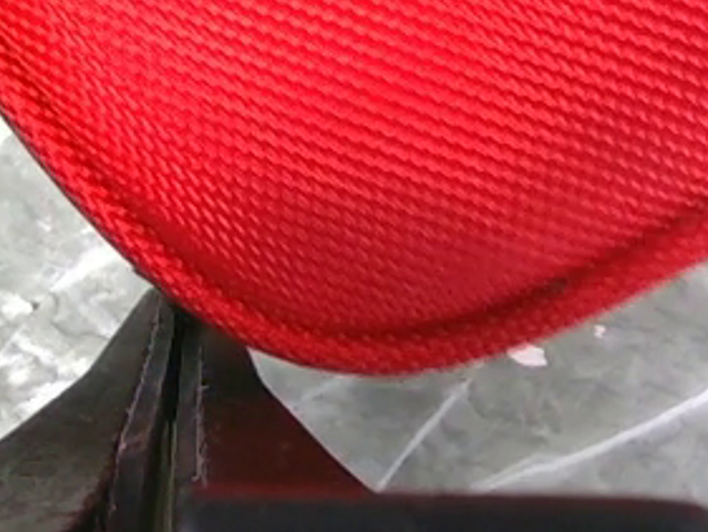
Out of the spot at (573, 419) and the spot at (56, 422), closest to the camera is the spot at (56, 422).
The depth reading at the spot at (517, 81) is 0.105 meters.
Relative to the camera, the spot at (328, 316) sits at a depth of 0.111 meters.
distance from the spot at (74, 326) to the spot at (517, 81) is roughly 0.126 meters
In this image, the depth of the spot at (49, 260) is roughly 0.197 meters.
